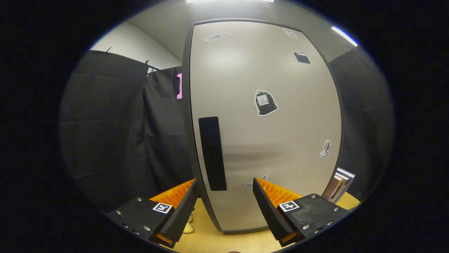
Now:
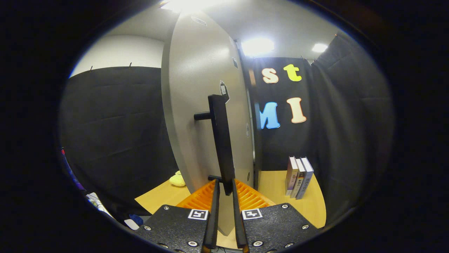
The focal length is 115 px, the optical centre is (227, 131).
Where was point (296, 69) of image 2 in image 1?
hidden
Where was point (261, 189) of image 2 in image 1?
hidden
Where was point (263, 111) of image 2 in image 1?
hidden
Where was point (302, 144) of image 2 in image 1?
hidden
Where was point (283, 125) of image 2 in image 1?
hidden
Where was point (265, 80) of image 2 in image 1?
hidden
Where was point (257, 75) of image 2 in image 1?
hidden
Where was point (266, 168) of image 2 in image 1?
hidden
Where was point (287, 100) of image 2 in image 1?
hidden
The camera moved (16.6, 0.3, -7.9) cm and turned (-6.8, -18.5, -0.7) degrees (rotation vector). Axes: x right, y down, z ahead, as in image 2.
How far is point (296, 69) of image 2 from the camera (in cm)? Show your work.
Match in image 1: hidden, so can't triangulate
Estimated depth: about 88.0 cm
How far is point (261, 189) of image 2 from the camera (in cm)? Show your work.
Match in image 1: hidden, so can't triangulate
Estimated depth: about 58.9 cm
